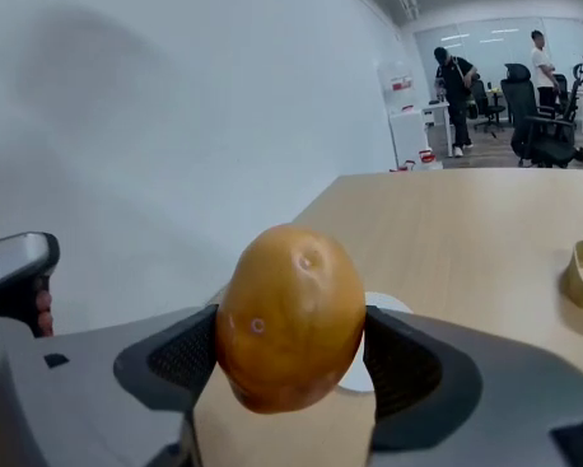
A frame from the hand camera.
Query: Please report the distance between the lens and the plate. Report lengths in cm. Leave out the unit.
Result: 20.9
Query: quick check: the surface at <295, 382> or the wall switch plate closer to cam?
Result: no wall switch plate in view
